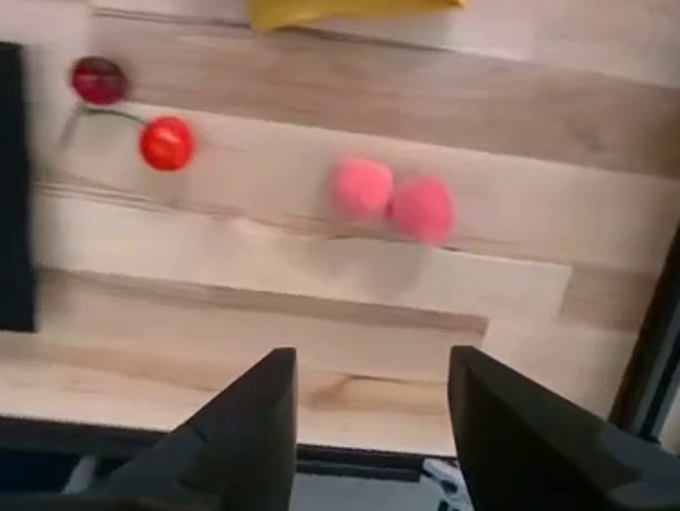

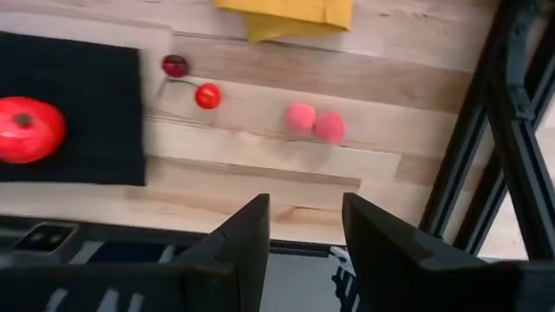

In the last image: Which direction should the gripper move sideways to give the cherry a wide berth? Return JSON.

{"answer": "right"}

